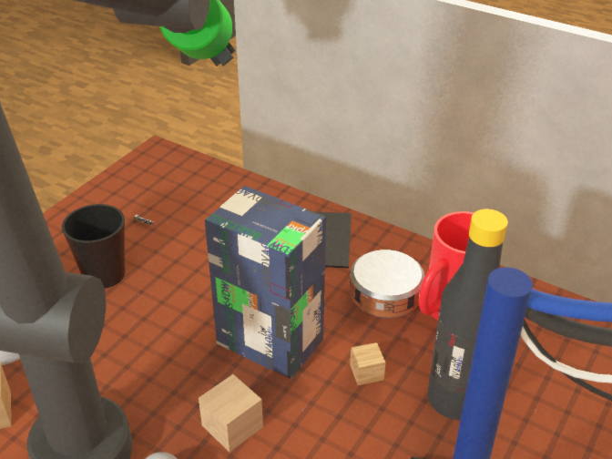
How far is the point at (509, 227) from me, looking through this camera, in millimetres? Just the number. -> 1234
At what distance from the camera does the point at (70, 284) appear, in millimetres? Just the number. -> 628
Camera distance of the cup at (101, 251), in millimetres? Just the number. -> 906
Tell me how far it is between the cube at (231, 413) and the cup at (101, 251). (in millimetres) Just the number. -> 263
